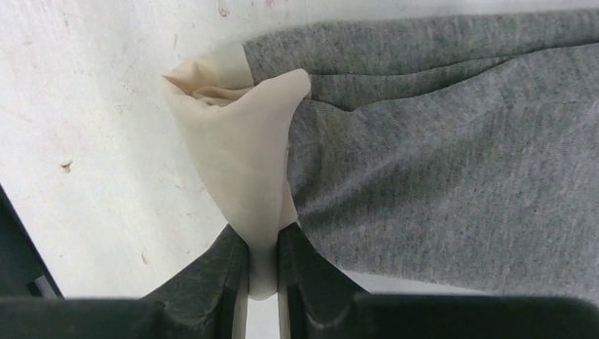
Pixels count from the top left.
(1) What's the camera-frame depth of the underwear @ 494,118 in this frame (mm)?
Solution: 117 millimetres or so.
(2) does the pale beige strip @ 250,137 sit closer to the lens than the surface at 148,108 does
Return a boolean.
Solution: true
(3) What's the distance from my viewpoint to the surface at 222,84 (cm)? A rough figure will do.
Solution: Looks like 12 centimetres.
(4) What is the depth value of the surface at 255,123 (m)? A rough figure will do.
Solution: Somewhere near 0.10 metres.
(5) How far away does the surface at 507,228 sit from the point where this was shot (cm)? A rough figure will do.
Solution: The surface at 507,228 sits about 13 centimetres away.
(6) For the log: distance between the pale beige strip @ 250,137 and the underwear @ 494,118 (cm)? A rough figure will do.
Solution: Around 7 centimetres, point to point.
